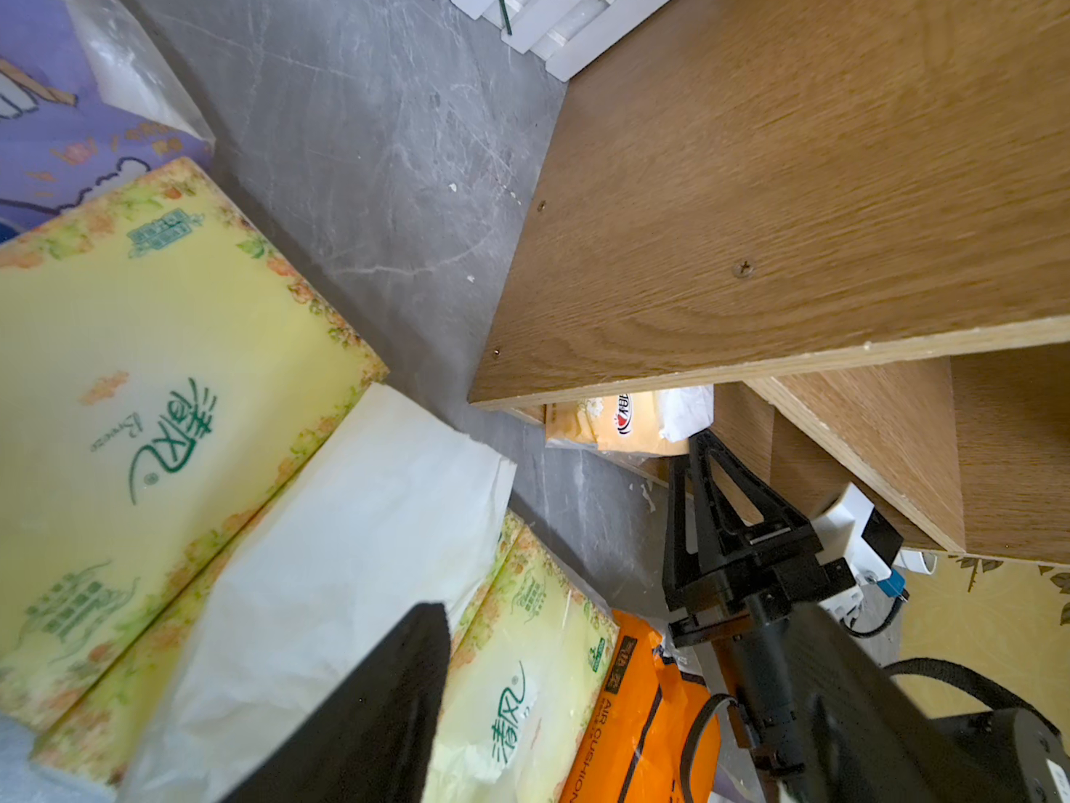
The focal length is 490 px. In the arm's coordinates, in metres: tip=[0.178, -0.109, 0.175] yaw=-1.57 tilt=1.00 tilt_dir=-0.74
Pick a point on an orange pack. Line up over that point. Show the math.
Orange pack: pixel (627, 768)
Spot straight below the gripper: (389, 560)
Offset right in the image ≈ 0.120 m
Offset up in the image ≈ -0.102 m
Image right, in the arm's axes = (cos(yaw), sin(yaw)) = (cos(-1.57), sin(-1.57)) = (0.001, -1.000)
Image up, in the arm's axes = (-sin(yaw), cos(yaw)) = (1.000, 0.001)
Move = offset right × image right + offset up × image up = 0.120 × (0.001, -1.000) + (-0.102) × (1.000, 0.001) = (-0.102, -0.120) m
Goal = tip + move = (0.178, -0.109) + (-0.102, -0.120) = (0.076, -0.229) m
Distance to move = √((-0.102)² + (-0.120)²) = 0.157 m
Lined up before moving (within 0.02 m)? 0.157 ≥ 0.02, so no
